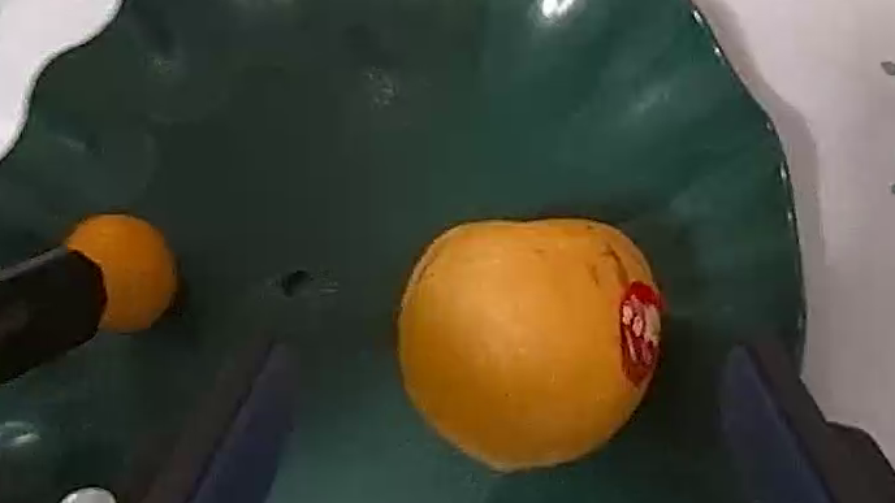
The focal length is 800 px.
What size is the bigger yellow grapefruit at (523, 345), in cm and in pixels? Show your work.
Real size ~ 5.2 cm
Edge pixels: (398, 345), (660, 345)
Apparent size = 660 - 398 = 262 px
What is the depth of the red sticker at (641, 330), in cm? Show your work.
Real size ~ 2.0 cm
Edge pixels: (641, 282), (641, 385)
Apparent size = 385 - 282 = 103 px
Depth = focal length * real size / apparent size = 800 * 2.0 / 103 = 15.5 cm
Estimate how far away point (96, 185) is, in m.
0.23
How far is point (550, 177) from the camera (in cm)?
20.3
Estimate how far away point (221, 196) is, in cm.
22.0
